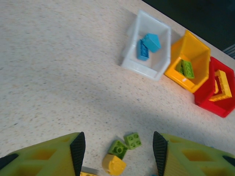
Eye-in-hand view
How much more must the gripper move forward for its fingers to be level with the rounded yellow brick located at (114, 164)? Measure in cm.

Around 10.9 cm

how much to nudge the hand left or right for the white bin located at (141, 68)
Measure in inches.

Right: 2.3 in

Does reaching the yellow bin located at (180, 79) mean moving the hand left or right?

Right

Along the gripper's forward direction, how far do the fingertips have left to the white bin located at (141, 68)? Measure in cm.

Around 30.8 cm

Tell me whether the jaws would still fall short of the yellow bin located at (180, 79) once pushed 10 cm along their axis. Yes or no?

Yes

